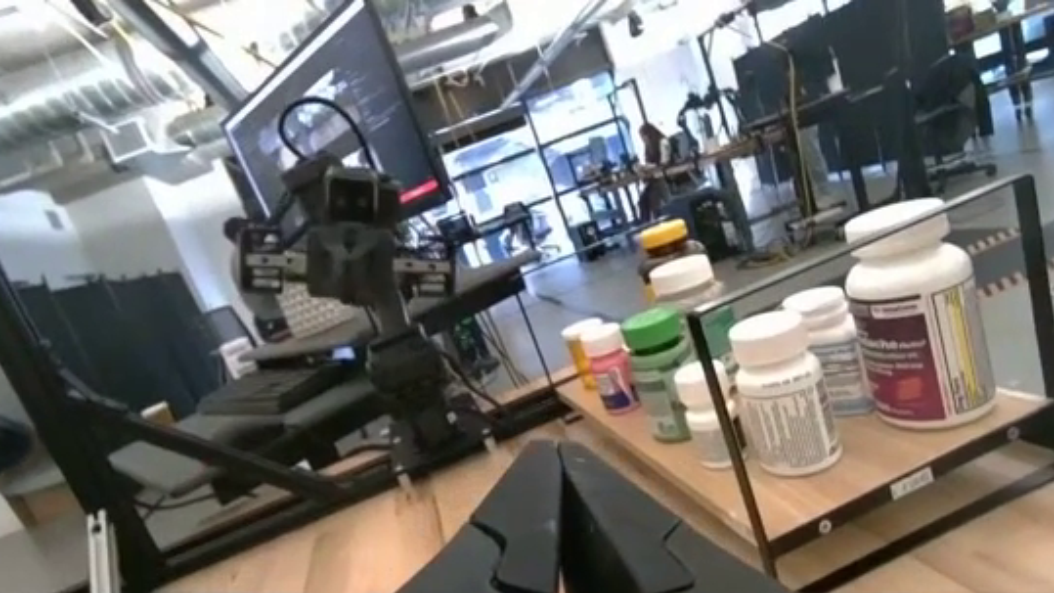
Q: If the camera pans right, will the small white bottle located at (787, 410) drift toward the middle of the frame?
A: yes
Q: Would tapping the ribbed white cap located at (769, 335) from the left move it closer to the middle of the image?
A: no
